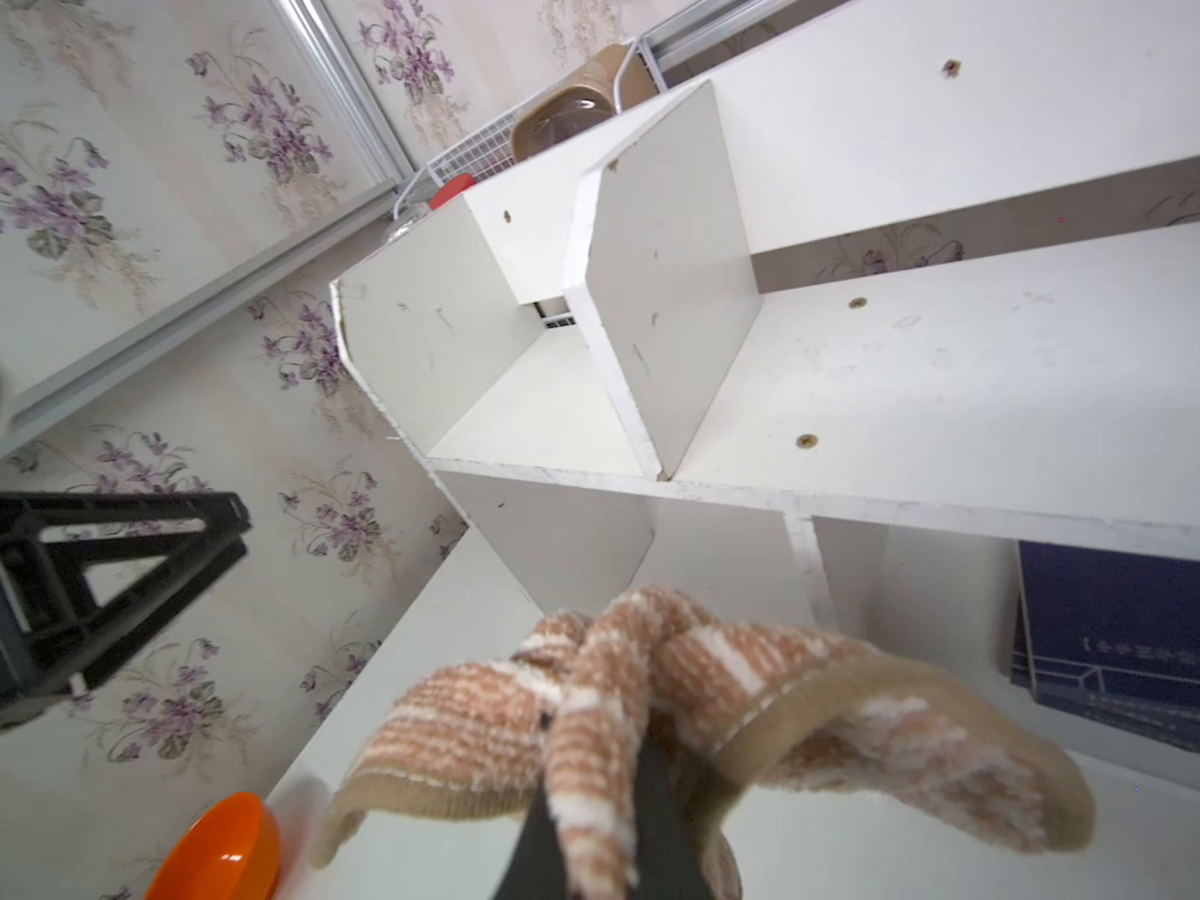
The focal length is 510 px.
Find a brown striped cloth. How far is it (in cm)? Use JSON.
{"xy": [760, 704], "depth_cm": 7.8}
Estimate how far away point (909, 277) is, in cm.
24.9
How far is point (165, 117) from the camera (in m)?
0.513
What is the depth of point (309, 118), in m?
0.616
